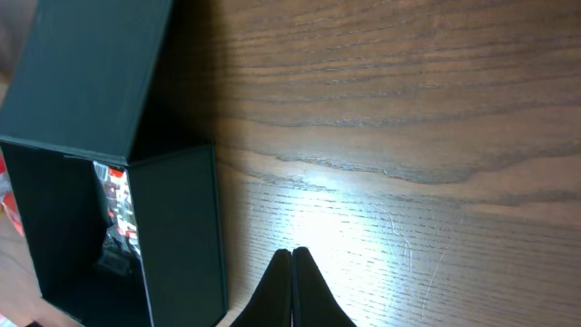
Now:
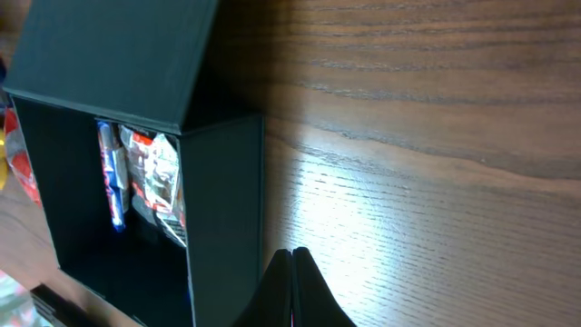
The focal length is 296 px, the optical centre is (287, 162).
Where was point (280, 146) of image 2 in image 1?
[229, 171]
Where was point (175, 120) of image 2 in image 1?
[123, 153]
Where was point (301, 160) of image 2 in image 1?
[247, 182]
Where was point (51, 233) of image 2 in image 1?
[33, 264]
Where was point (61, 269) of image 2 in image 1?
[43, 297]
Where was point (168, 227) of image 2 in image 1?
[138, 252]
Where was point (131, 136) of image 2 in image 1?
[106, 171]
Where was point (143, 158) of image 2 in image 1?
[115, 189]
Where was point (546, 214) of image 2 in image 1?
[440, 215]
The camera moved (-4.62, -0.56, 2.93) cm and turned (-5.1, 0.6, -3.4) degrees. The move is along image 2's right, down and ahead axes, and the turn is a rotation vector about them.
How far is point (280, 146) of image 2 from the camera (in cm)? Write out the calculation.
Same point in image 1: (229, 171)
Lens distortion: small
Without the rotation = (229, 171) rotated by (5.1, -0.6, 3.4) degrees = (226, 141)
Shift in x = 226 − 280 = -54 px
Pixels from centre = 226 − 287 = -61 px
Depth = (focal length × move right − pixels from centre × move ahead) ÷ shift = (296 × (-4.62) − (-61) × 2.93) ÷ (-54) = (-1367.52 − (-178.73)) ÷ (-54) = -1188.79 ÷ (-54) = 22.0 cm
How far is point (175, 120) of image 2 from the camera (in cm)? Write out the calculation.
Same point in image 1: (123, 153)
Lens distortion: small
Without the rotation = (123, 153) rotated by (5.1, -0.6, 3.4) degrees = (119, 116)
Shift in x = 119 − 175 = -56 px
Pixels from centre = 119 − 287 = -168 px
Depth = (focal length × move right − pixels from centre × move ahead) ÷ shift = (296 × (-4.62) − (-168) × 2.93) ÷ (-56) = (-1367.52 − (-492.24)) ÷ (-56) = -875.28 ÷ (-56) = 15.6 cm
